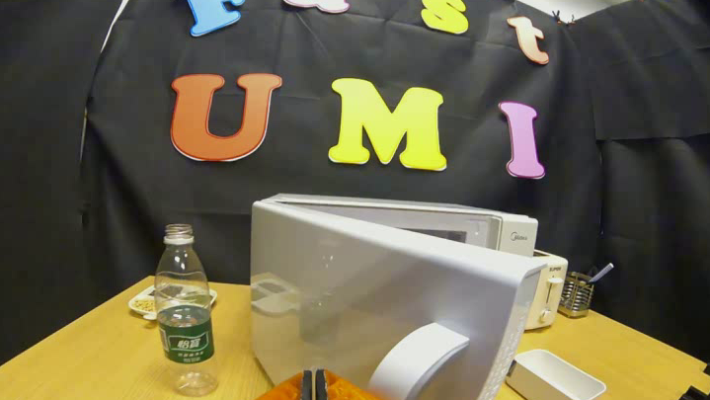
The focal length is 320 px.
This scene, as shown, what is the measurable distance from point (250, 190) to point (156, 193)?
0.25m

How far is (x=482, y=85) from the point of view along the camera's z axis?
892 mm

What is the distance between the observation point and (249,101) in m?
0.78

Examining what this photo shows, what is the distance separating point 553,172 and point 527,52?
0.51m

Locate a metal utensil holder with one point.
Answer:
(575,292)

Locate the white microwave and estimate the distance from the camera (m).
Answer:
[387,290], 0.150 m

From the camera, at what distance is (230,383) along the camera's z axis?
0.28 m

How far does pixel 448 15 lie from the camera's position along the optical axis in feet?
2.95

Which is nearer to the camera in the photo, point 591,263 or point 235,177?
point 235,177

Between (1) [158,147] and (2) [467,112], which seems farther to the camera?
(2) [467,112]

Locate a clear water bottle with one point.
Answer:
(185, 325)

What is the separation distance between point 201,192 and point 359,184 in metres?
0.41

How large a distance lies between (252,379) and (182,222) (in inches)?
21.70

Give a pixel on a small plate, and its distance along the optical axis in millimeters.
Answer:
(145, 302), 436 millimeters

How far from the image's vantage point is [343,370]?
16.7 centimetres

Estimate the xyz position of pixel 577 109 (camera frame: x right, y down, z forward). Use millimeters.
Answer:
(821, -405, 904)

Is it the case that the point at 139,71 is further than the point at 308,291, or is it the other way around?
the point at 139,71

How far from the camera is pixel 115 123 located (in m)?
0.63

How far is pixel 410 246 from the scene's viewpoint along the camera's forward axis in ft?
0.48

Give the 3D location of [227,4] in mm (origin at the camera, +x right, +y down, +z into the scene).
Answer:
(-371, -724, 757)

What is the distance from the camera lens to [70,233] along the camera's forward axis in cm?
53.3

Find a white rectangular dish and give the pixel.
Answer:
(555, 384)
